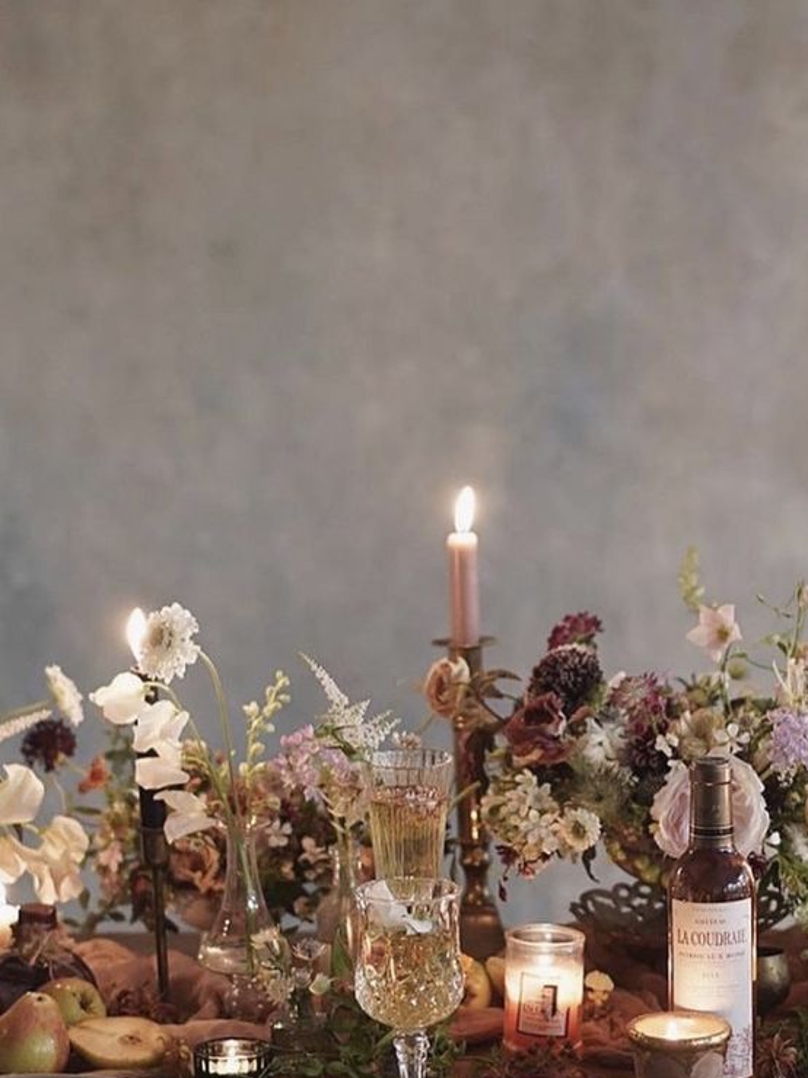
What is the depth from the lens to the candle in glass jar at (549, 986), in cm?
284.7
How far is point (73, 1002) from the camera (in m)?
2.923
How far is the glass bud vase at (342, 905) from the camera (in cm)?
292.2
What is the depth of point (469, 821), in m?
3.197
